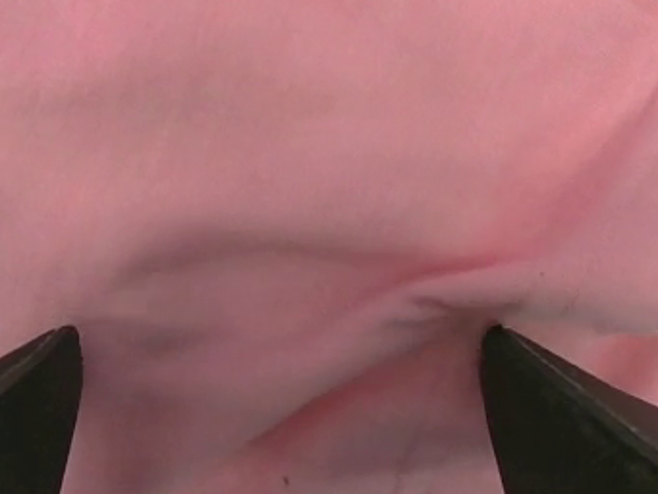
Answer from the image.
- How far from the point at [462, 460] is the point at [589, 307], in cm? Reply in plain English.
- Measured in 3D, the distance from the point at [589, 307] to the point at [462, 460] is 3.9 centimeters.
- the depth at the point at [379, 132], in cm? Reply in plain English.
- The camera's distance to the point at [379, 132] comes out to 13.8 centimeters.
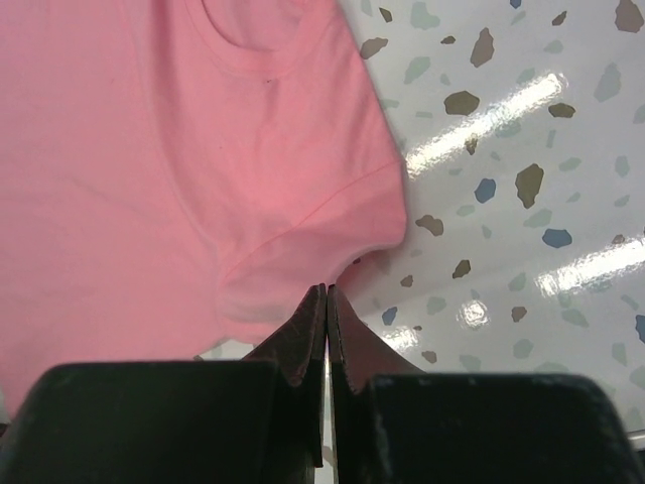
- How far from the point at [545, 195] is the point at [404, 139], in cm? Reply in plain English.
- Measured in 3D, the distance from the point at [404, 139] to the point at [545, 195] is 9.5 centimeters.
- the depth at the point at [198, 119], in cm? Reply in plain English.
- The camera's distance to the point at [198, 119] comes out to 33.4 centimeters.
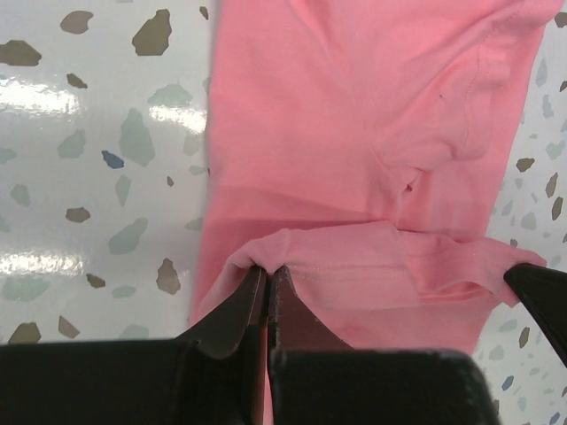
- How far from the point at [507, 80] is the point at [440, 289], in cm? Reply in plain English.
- Measured in 3D, the distance from the point at [440, 289] to the point at [507, 80] is 15.0 centimeters.
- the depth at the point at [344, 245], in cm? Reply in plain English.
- The camera's distance to the point at [344, 245] comes out to 18.6 centimeters.
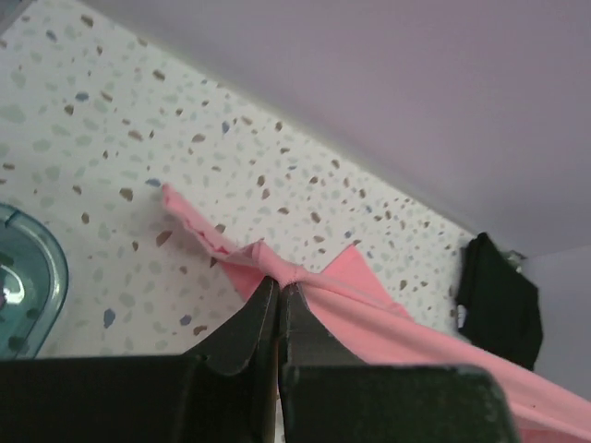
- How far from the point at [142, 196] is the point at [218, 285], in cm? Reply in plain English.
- Measured in 3D, the distance from the point at [218, 285] to the point at [142, 196] is 15.7 centimeters.
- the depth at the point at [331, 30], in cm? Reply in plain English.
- The camera's distance to the point at [331, 30] comes out to 51.6 centimeters.
